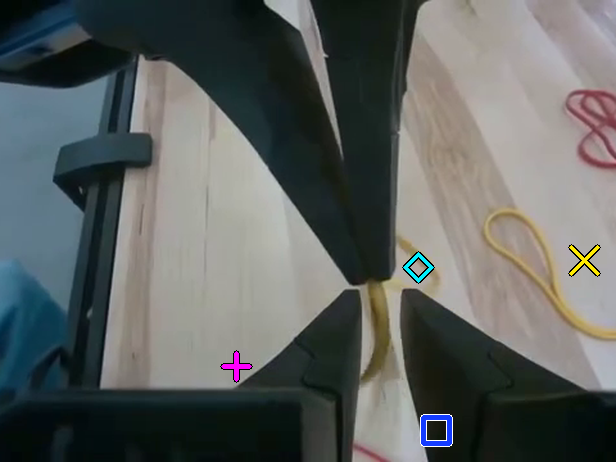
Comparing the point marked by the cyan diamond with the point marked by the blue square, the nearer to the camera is the point marked by the blue square.
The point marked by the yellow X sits 213 mm from the camera.
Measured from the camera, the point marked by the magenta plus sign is 204 mm away.
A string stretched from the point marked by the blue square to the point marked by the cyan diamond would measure 149 mm.
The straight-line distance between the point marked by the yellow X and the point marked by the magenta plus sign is 190 mm.
